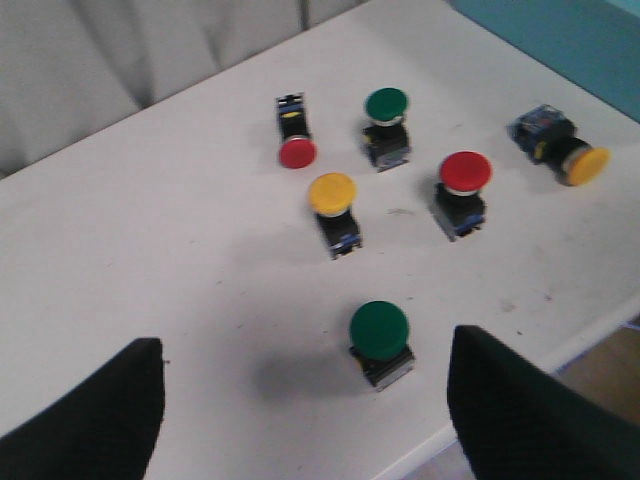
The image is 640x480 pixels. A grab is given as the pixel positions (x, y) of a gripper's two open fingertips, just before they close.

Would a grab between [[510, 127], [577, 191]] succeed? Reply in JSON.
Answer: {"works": true}

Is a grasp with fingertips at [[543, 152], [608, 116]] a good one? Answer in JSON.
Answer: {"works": false, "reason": "finger_hits_object"}

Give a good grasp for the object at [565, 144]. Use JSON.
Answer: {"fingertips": [[508, 162], [578, 128]]}

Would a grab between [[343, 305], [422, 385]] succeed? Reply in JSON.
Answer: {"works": true}

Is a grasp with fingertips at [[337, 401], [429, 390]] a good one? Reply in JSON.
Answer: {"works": false, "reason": "slips"}

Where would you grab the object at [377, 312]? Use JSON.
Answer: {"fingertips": [[335, 346], [423, 342]]}

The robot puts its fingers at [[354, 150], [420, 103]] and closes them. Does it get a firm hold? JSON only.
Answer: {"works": true}

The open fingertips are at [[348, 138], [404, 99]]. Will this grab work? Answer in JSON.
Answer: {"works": true}

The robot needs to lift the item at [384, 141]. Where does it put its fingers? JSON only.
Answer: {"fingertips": [[354, 127], [420, 124]]}

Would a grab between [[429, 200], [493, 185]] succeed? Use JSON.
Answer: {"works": true}

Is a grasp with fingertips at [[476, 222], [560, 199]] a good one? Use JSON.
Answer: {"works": false, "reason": "slips"}

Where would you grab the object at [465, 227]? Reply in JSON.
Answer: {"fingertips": [[423, 187], [499, 199]]}

